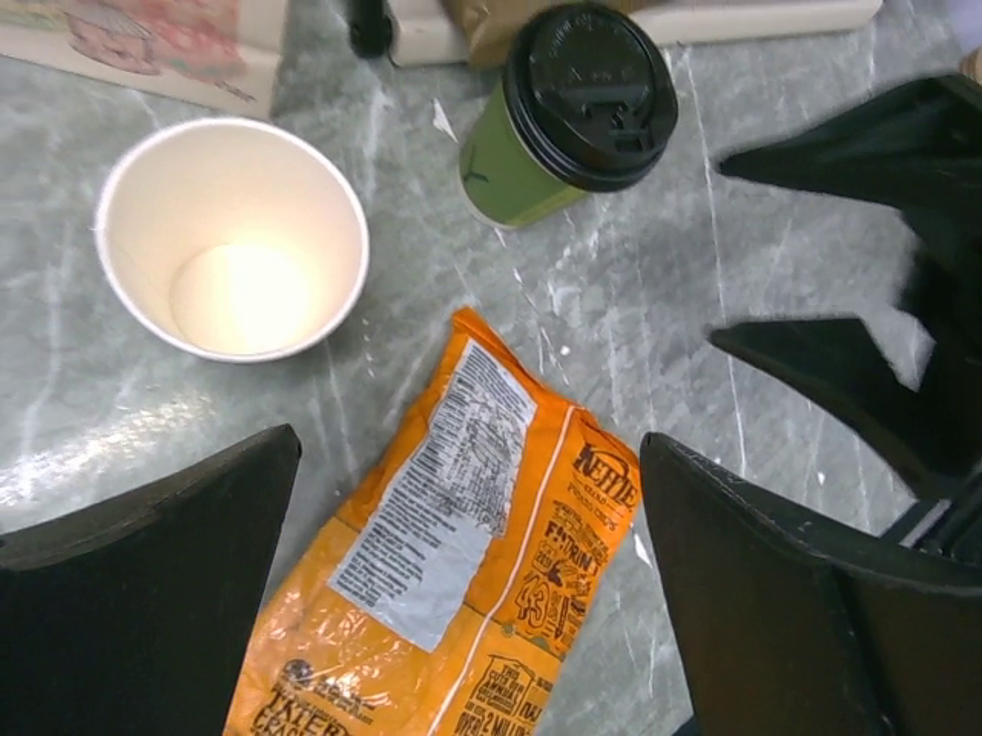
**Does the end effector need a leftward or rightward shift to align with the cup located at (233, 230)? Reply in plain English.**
The cup located at (233, 230)? left.

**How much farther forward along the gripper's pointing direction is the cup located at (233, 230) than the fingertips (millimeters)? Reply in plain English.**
Close to 158 millimetres.

